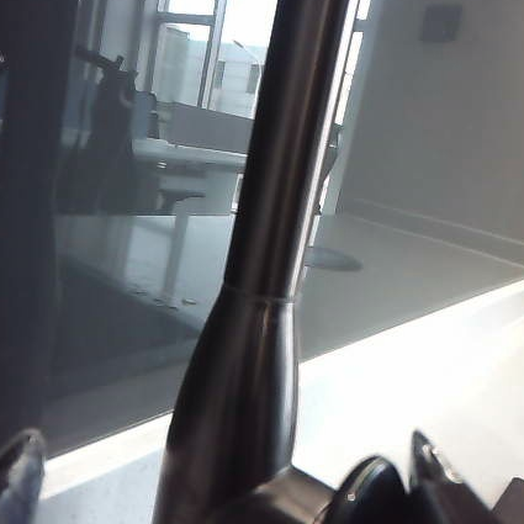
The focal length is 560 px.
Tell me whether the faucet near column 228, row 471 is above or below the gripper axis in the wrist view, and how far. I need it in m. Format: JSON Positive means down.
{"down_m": 0.068}
